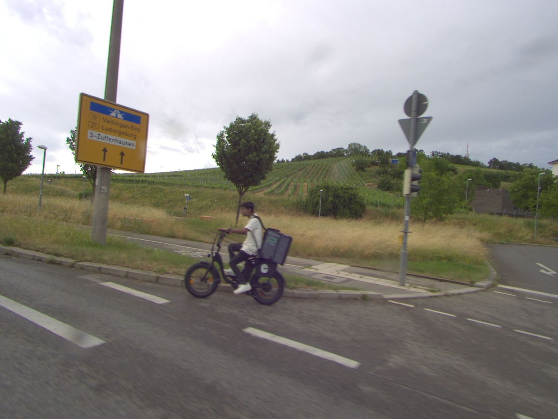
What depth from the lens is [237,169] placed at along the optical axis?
17.3m

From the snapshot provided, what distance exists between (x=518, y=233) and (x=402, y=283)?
39.3 metres

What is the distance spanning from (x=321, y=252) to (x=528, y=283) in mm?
6695

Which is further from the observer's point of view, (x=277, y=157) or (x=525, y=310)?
(x=277, y=157)

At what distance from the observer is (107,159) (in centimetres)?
978

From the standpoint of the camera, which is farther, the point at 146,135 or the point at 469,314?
the point at 146,135

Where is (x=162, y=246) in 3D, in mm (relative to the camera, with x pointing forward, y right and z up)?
(11671, -3969, -1206)

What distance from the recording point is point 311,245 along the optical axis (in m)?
12.2

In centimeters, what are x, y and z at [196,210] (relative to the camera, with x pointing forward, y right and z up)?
(4380, -1053, -14)

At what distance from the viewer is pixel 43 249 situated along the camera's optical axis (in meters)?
7.69

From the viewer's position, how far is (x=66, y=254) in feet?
24.4

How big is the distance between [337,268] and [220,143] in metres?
9.89

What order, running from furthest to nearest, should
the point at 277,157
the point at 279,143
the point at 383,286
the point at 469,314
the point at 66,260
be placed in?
the point at 279,143 → the point at 277,157 → the point at 383,286 → the point at 66,260 → the point at 469,314

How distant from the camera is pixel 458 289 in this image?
346 inches

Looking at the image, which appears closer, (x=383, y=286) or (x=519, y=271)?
(x=383, y=286)

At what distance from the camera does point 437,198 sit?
27171mm

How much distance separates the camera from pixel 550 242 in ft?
123

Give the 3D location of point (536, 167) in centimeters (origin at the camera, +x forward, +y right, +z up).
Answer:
(7429, 5506, 870)

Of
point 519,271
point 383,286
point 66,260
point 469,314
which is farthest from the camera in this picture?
point 519,271

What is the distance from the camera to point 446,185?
26.6 metres

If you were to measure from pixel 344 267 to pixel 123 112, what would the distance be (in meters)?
7.86

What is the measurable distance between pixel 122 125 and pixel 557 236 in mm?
46961

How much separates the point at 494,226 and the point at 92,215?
1648 inches
